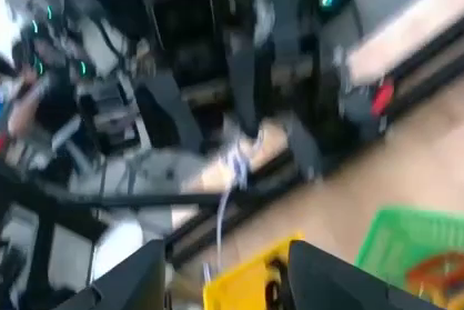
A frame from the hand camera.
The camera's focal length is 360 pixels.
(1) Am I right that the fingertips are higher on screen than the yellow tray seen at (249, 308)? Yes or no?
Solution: Yes.
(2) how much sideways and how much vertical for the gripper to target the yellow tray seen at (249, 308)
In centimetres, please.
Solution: For the TCP to aim directly at the yellow tray seen at (249, 308), the required in-plane correction is 5.5 cm to the right and 24.4 cm down.
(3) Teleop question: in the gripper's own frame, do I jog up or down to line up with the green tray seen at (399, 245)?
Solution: To aim directly at the green tray seen at (399, 245), the end effector must shift, in its own frame, down.
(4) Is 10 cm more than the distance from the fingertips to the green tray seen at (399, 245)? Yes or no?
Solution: No.
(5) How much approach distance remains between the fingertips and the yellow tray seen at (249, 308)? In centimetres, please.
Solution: In the gripper's forward direction, the gap from the tips to the yellow tray seen at (249, 308) measures 28.6 cm.
